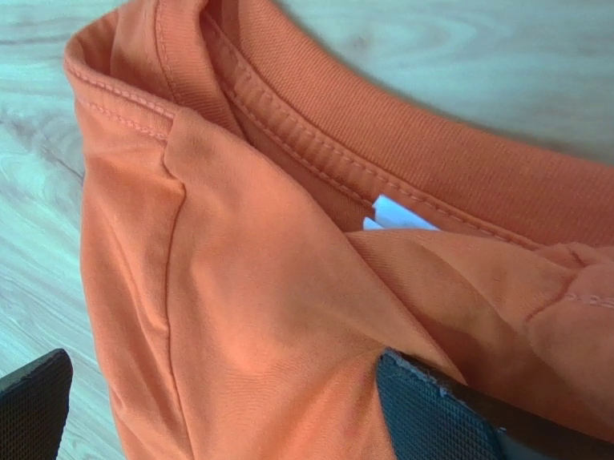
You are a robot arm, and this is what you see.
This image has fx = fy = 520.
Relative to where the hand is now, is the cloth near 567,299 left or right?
Right.
